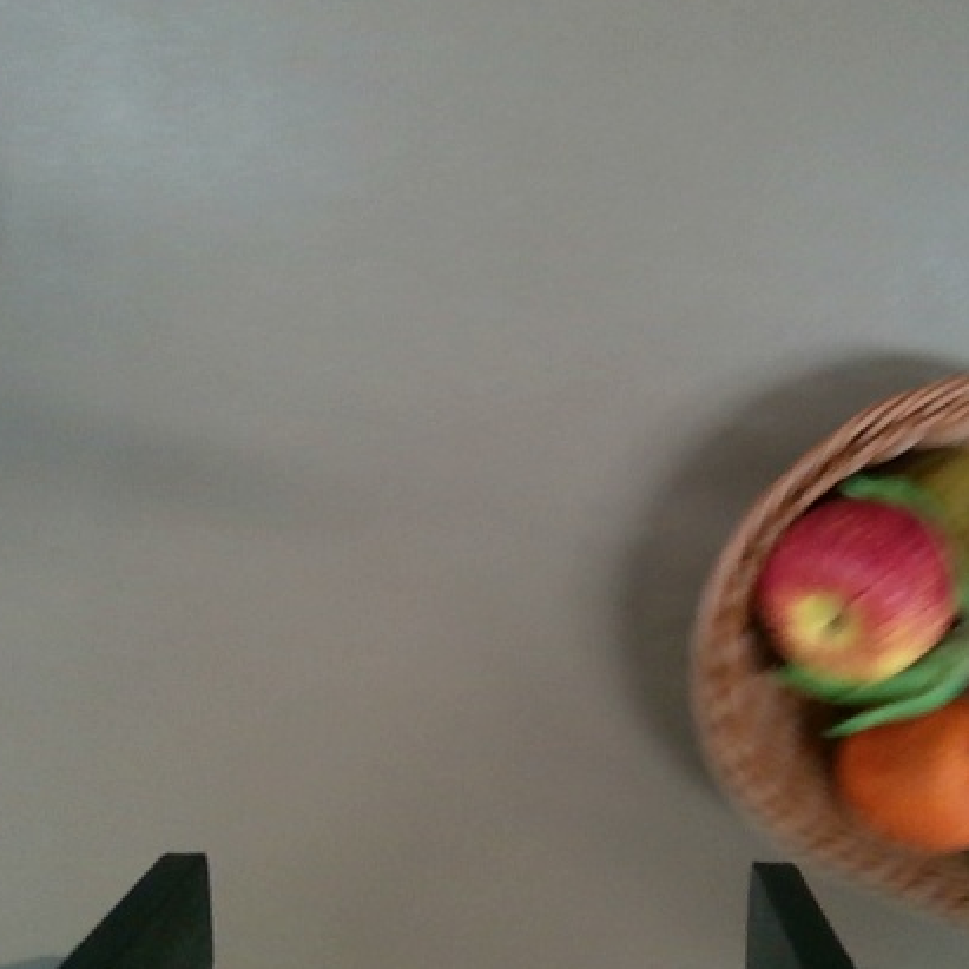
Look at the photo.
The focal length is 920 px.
To reach the red apple from the image centre, should the gripper move away from or towards the image's left edge?
=> Away from
If the robot kept only the left half of the image, would the red apple still be visible?
=> No
